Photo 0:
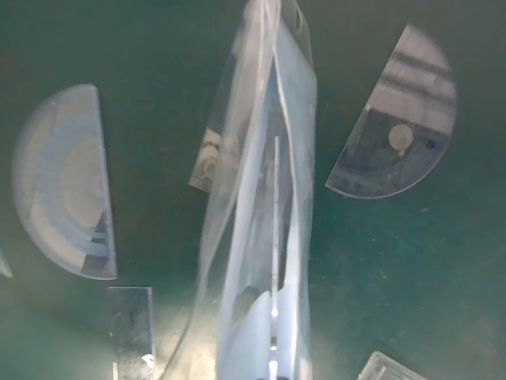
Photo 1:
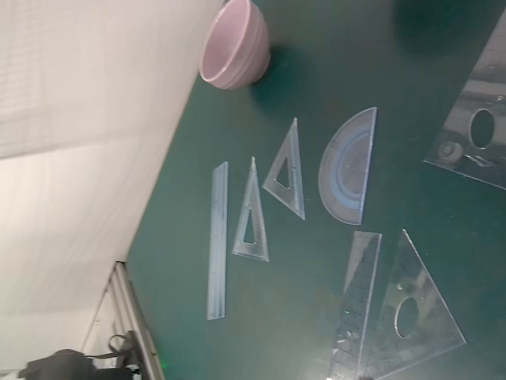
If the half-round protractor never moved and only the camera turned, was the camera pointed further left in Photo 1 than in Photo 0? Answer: yes
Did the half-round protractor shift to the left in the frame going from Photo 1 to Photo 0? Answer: yes
